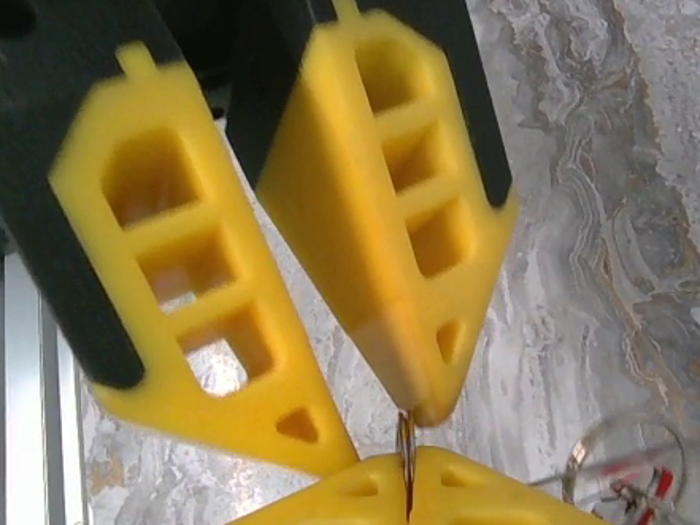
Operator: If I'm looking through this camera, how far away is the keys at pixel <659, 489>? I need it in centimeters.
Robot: Estimated at 23.5 centimeters.
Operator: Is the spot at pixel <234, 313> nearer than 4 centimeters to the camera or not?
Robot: No.
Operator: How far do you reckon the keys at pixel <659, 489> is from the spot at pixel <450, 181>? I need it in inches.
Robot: My estimate is 8.1 inches.
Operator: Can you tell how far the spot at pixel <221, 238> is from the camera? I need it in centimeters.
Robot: 7.9 centimeters or so.
